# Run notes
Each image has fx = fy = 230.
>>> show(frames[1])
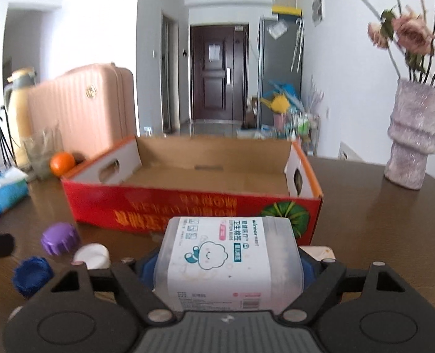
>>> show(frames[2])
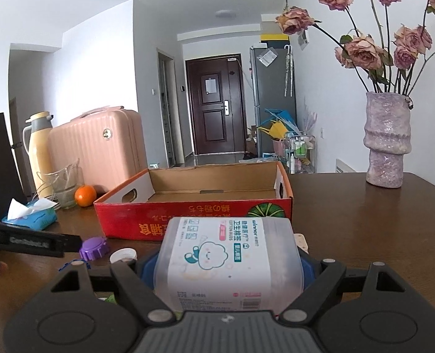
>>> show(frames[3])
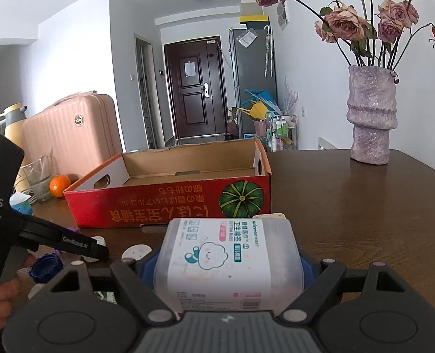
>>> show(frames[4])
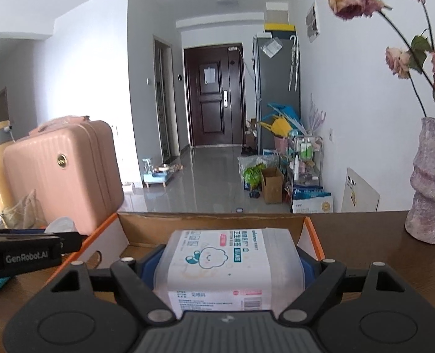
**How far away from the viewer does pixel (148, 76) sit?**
roughly 292.3 cm

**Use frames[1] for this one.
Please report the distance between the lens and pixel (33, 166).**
roughly 43.8 cm

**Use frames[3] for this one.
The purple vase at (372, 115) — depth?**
roughly 42.9 cm

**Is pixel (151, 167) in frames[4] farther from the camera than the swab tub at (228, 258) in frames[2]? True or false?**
true

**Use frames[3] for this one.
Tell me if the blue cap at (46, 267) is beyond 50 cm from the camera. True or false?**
false

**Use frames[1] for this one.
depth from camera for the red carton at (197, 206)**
roughly 23.9 cm

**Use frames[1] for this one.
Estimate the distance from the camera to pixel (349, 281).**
roughly 7.6 cm

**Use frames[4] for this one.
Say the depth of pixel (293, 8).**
roughly 230.4 cm

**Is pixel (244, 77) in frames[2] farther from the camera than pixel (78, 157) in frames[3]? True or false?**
true

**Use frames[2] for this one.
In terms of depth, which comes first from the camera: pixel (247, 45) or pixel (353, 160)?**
pixel (353, 160)

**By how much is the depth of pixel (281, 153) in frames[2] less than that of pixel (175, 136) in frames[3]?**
239.8 cm

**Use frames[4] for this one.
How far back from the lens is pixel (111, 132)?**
roughly 47.3 cm

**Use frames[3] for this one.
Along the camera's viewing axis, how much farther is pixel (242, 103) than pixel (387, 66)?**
roughly 255.0 cm

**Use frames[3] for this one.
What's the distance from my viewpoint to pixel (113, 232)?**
roughly 32.8 cm

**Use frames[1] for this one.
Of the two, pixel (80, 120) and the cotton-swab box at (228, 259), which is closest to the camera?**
the cotton-swab box at (228, 259)

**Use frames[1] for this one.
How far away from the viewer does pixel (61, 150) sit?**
roughly 49.7 cm

